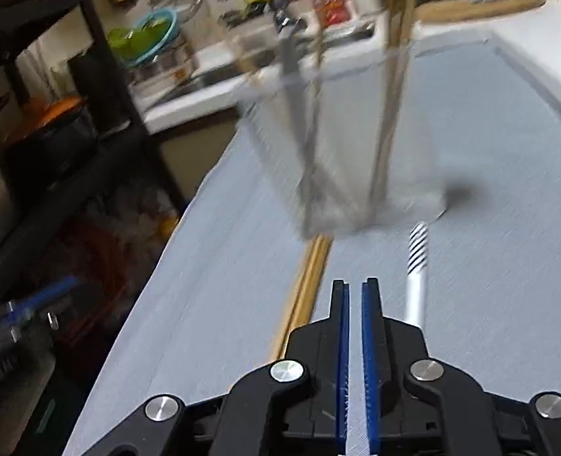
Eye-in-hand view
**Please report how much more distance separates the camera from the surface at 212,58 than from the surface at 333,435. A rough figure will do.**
~52 inches

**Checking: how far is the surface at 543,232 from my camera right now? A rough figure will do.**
~10 inches

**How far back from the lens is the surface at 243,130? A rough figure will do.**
~29 inches

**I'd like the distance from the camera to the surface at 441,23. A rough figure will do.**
~28 inches

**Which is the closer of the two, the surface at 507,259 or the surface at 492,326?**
the surface at 492,326

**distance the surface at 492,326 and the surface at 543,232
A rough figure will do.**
~4 inches

